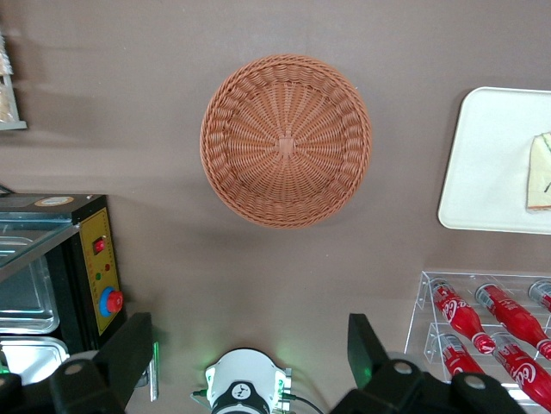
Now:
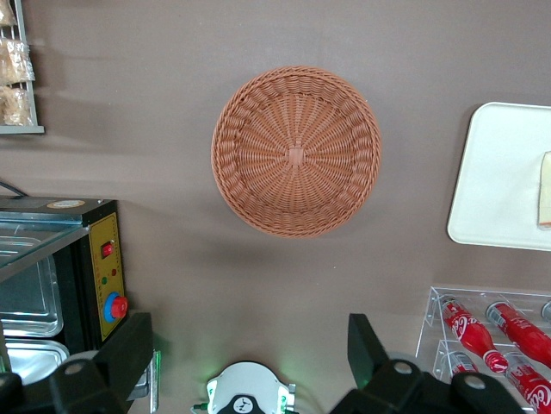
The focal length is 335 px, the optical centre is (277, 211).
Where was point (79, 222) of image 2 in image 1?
[69, 221]
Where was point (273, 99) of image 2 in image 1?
[261, 88]
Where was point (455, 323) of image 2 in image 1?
[446, 306]
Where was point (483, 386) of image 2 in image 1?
on the gripper
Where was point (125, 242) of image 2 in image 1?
[117, 237]
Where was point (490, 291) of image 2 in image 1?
[479, 273]
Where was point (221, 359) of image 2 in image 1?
[219, 346]
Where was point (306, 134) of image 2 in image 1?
[296, 124]
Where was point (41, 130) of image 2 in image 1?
[24, 126]
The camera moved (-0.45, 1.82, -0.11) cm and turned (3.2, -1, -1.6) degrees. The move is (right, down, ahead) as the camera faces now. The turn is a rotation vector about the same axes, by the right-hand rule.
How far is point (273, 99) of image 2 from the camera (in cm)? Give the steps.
Same point in image 1: (261, 88)
Lens distortion: small
Corrected for the turn = (261, 88) rotated by (-3.2, 1, 1.6) degrees = (270, 109)
Shift in y = 109 - 99 = 10 px
Pixels from centre = 109 - 211 = -102 px
Depth = (focal length * move down - pixels from centre * move ahead) / shift = (335 * 1.82 - (-102) * (-0.11)) / 10 = (609.7 - 11.22) / 10 = 598.48 / 10 = 59.8 cm
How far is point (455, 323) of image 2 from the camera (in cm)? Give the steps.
Same point in image 1: (446, 306)
Lens distortion: small
Corrected for the turn = (446, 306) rotated by (-3.2, 1, 1.6) degrees = (453, 332)
Shift in y = 332 - 323 = 9 px, too small to triangulate
Estimated depth ≈ 61.5 cm
